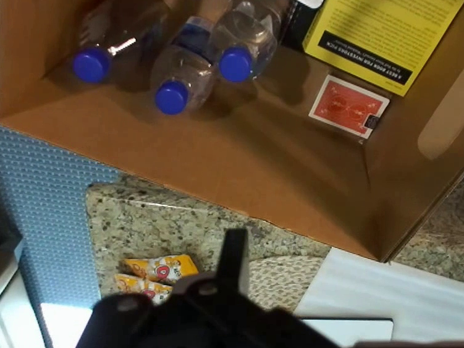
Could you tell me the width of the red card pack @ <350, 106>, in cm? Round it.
6 centimeters

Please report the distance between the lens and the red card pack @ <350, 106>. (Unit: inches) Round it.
24 inches

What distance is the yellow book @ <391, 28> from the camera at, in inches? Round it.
21 inches

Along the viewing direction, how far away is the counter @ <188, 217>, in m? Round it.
0.62 meters

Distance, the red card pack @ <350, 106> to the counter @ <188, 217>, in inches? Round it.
11 inches

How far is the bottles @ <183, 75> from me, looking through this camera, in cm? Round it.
47 centimeters

